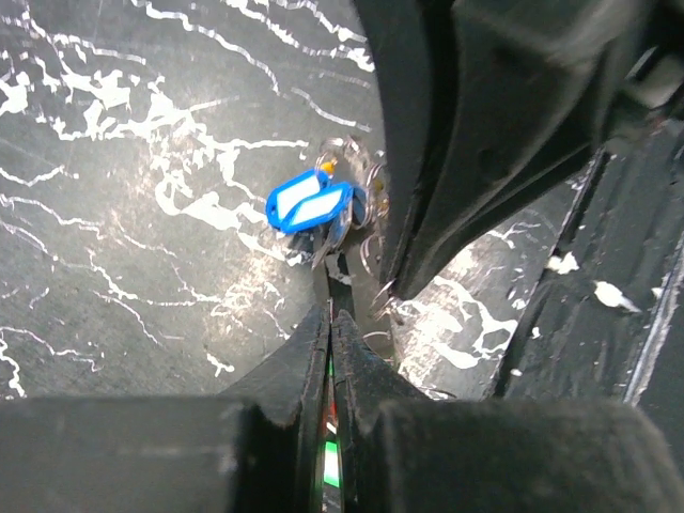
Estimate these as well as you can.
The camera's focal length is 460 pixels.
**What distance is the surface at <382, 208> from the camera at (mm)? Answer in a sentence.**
From the viewpoint of this photo, the surface at <382, 208> is 202 millimeters away.

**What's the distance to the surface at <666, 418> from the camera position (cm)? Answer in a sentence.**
The distance from the camera to the surface at <666, 418> is 25.6 centimeters.

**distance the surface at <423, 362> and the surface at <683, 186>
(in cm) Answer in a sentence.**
The 3D distance between the surface at <423, 362> and the surface at <683, 186> comes to 20.4 centimeters.

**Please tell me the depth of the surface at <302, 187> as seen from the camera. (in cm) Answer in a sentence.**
The distance from the camera to the surface at <302, 187> is 22.5 centimeters.

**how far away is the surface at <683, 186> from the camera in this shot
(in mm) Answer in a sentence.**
From the lens, the surface at <683, 186> is about 293 millimeters away.

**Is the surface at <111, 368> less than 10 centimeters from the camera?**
No

